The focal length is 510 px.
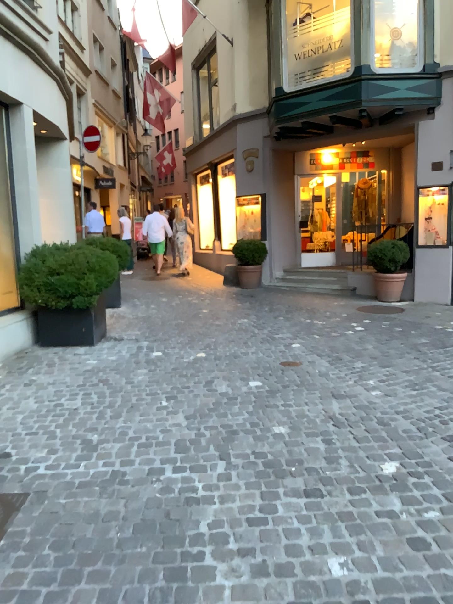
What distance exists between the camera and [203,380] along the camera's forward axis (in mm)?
4270

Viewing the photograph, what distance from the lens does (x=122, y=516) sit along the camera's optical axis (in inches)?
90.4

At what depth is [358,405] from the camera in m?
3.65

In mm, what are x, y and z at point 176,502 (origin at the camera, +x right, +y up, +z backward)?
(-231, -985, -2406)

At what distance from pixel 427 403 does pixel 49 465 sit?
8.52 feet

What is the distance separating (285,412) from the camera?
3521 millimetres

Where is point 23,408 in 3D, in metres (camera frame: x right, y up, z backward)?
(-1.46, -0.82, -3.67)

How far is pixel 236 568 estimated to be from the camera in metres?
1.94

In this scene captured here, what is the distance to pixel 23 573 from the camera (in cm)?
192

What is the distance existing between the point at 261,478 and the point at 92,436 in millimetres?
1162

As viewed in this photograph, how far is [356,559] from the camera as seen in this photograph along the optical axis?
6.51ft

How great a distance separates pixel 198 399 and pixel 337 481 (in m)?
1.48

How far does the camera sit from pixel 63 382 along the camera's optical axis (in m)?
4.20

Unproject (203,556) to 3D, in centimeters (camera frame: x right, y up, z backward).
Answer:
(-9, -104, -202)

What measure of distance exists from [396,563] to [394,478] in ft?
2.25

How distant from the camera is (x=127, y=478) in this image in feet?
8.65
